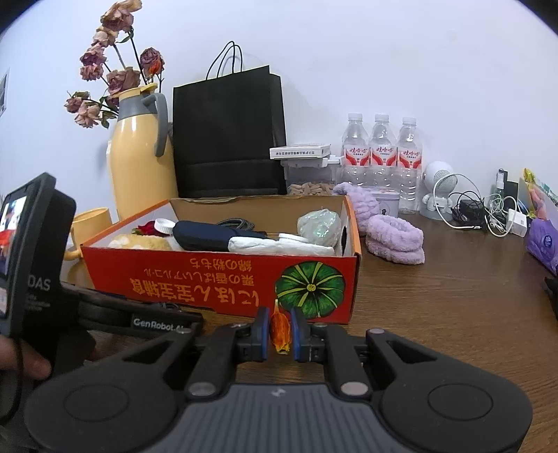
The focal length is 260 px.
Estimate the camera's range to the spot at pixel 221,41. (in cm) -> 50.1 cm
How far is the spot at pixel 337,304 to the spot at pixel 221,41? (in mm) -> 691 mm
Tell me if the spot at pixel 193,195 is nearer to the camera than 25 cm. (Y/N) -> N
